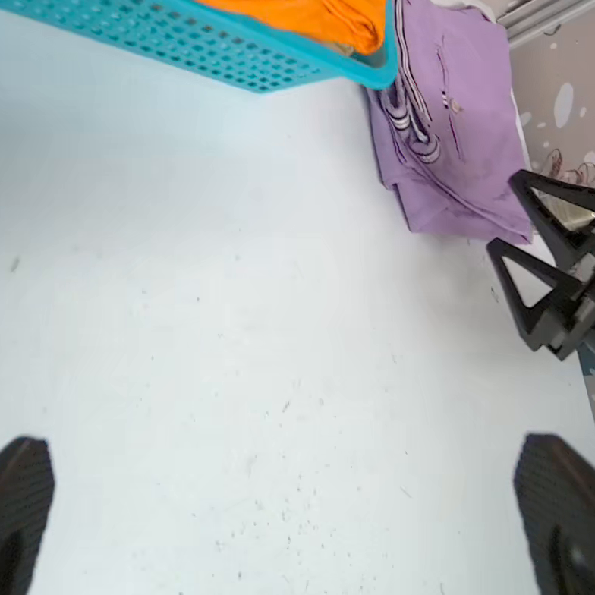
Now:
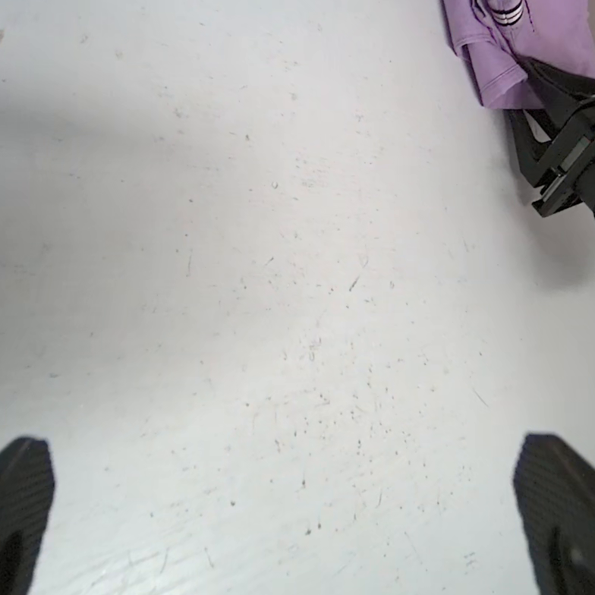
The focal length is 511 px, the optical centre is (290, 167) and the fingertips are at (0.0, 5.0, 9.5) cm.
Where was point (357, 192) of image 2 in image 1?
[291, 326]
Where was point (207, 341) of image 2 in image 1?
[162, 467]
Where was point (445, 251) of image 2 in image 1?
[372, 363]
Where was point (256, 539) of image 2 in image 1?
out of view
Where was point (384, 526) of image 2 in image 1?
out of view
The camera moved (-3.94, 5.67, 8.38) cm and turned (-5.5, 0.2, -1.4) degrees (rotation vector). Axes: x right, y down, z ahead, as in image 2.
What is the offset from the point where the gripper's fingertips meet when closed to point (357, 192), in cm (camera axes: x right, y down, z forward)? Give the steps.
Same point in image 1: (291, 326)
Lens distortion: small, but non-square pixels can throw off triangulation
Depth ≈ 28.0 cm
Right of the camera = (x - centre x) × depth / focal length = (357 - 290) × 28.0 / 511 = 3.7 cm
Down from the camera = (y - centre y) × depth / focal length = (192 - 167) × 28.0 / 511 = 1.4 cm
Offset = (right, down, depth) - fingertips = (3.7, 1.4, 28.0) - (0.0, 5.0, 9.5) = (3.7, -3.6, 18.5) cm
Between the fingers? no
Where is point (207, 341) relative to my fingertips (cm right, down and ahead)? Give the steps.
Same point in image 1: (162, 467)
Lens distortion: small, but non-square pixels can throw off triangulation
Depth ≈ 19.9 cm
Right of the camera ≈ -3.2 cm
Down from the camera ≈ 6.4 cm
Offset = (right, down, depth) - fingertips = (-3.2, 6.4, 19.9) - (0.0, 5.0, 9.5) = (-3.2, 1.4, 10.4) cm
Between the fingers? no
